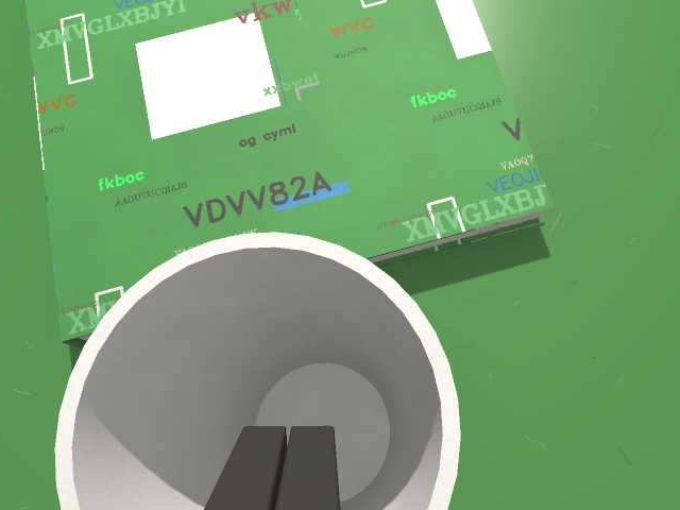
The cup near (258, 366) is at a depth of 17.3 centimetres.
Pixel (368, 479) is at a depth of 18.1 centimetres.
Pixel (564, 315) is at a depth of 19.4 centimetres.
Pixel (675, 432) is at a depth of 18.0 centimetres.
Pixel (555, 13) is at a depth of 23.0 centimetres.
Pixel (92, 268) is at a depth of 20.1 centimetres.
